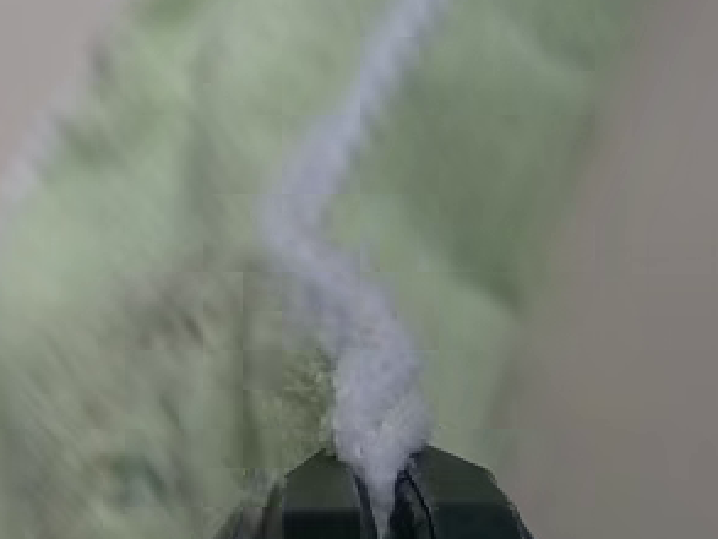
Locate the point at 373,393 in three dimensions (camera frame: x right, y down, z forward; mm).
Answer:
(1, 12, 92)

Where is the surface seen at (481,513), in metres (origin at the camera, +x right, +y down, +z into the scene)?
(0.010, 0.019, 0.075)

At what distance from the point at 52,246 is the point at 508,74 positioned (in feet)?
0.368

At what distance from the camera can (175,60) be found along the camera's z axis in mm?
257

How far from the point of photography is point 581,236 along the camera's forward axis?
0.172 metres

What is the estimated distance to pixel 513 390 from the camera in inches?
6.09

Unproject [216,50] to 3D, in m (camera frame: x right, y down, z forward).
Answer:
(-0.035, -0.053, 0.244)

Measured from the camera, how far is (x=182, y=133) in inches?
9.06

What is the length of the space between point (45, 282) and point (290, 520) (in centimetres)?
15.8

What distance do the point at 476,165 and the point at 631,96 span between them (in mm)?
38

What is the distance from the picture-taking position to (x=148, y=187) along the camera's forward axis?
0.223m

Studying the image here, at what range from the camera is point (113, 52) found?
0.908 ft

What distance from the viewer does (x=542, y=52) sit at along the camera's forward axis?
0.192m

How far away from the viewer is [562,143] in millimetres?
182

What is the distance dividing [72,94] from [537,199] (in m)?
0.159

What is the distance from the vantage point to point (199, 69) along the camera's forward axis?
24.4 centimetres
